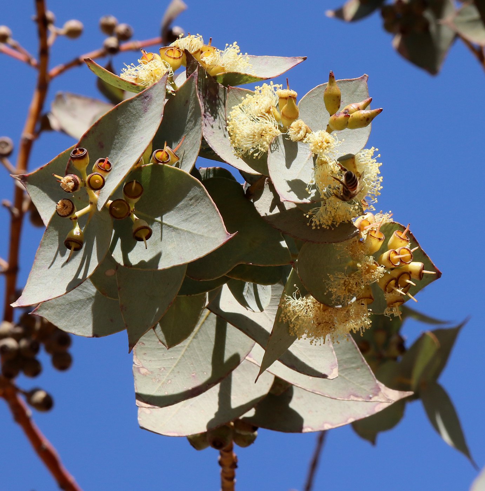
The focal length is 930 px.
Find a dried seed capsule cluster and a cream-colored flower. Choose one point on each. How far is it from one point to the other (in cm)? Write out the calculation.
Dried seed capsule cluster: at (225, 436), depth ≈ 36.6 cm
Cream-colored flower: at (322, 318), depth ≈ 30.1 cm
Difference in the image plane ≈ 6.1 cm
Depth difference = 36.6 - 30.1 = 6.5 cm
Total distance = sqrt(difference in the image plane^2 + depth difference^2) = sqrt(6.1^2 + 6.5^2) = 8.9 cm
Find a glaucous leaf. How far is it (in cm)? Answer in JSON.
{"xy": [311, 410], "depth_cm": 36.5}
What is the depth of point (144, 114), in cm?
28.0
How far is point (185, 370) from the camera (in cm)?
32.8
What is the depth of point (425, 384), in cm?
46.7
